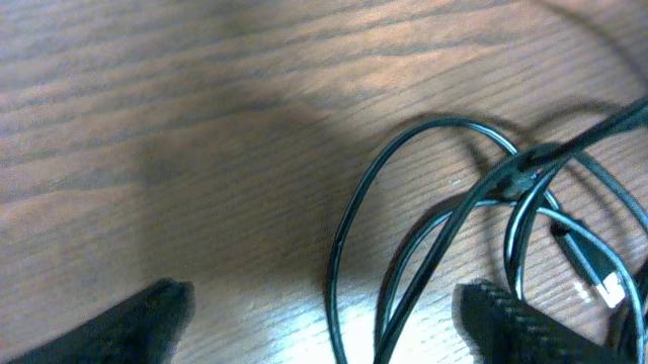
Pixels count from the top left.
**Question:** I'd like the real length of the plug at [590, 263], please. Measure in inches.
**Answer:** About 1.9 in.

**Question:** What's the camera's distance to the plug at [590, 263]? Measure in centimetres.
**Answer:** About 15.1 cm.

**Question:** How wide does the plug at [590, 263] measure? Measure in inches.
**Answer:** About 0.6 in.

